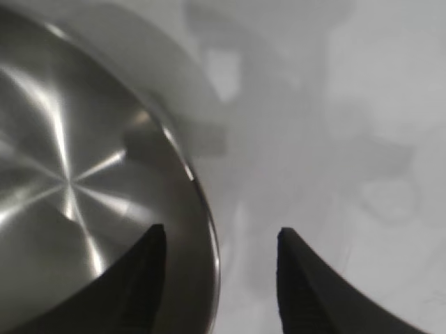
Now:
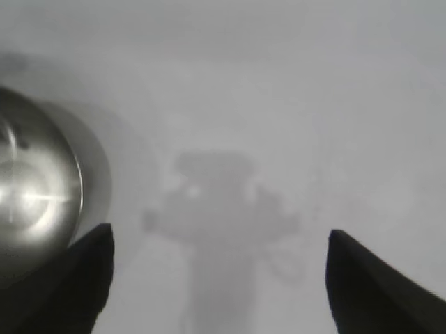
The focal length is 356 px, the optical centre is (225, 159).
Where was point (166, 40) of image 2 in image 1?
out of view
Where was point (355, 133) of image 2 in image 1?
out of view
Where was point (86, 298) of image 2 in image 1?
on the gripper
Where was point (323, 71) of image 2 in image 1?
out of view
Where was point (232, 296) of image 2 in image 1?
out of view
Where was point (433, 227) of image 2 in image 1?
out of view
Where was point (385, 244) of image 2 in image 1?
out of view
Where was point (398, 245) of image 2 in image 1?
out of view
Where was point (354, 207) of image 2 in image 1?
out of view
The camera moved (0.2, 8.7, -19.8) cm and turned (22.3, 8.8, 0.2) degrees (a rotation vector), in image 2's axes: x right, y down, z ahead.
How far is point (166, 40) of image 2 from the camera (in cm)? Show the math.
Match in image 1: out of view, so can't triangulate
Estimated depth ~ 44.9 cm
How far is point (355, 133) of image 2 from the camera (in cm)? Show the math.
Match in image 1: out of view, so can't triangulate
Estimated depth ~ 43.3 cm
